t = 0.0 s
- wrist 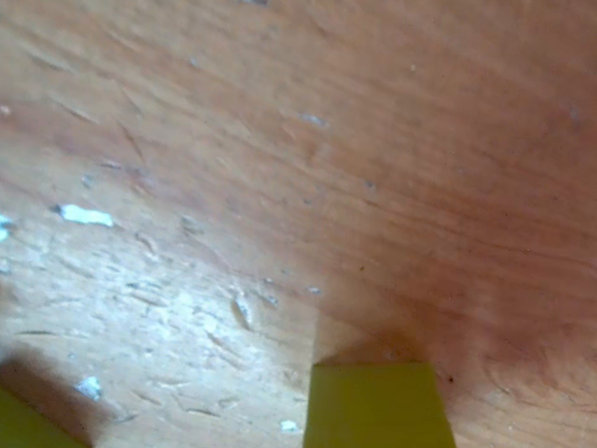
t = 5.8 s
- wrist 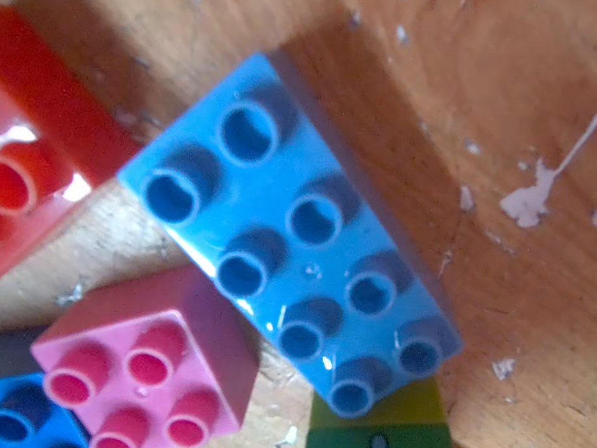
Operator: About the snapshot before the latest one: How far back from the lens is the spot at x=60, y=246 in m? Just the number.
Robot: 0.11
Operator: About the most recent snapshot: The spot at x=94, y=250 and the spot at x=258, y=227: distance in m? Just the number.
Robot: 0.05
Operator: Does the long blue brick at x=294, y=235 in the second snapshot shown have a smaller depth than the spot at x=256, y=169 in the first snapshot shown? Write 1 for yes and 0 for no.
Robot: 1
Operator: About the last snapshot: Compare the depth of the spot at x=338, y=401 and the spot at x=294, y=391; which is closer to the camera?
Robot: spot at x=338, y=401
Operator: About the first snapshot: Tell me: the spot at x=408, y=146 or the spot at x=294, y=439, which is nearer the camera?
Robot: spot at x=408, y=146
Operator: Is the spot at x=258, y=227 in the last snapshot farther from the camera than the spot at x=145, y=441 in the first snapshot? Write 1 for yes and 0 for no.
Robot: 0
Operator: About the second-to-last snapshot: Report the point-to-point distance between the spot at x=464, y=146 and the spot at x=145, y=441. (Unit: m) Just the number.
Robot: 0.11
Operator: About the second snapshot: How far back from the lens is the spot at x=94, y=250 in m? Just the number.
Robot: 0.11
